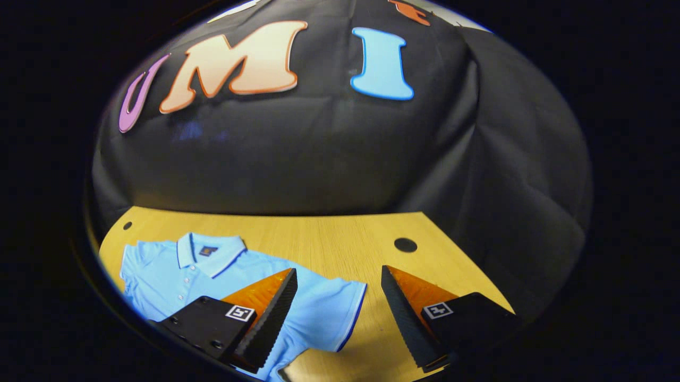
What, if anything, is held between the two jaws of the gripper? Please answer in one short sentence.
The gripper is open and holds nothing between its jaws.
How far away from the viewer does the wooden table located at 319,233 sit (centimetres)? Digits only.
37.1
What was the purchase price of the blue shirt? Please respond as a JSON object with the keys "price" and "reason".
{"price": null, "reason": "The purchase price of the shirt cannot be determined from the photo."}
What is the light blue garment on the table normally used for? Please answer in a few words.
Clothing the upper body.
What is the Euclidean distance between the wooden table located at 319,233 and the black cloth wall located at 297,159 (centimetres)? Digits only.
19.4
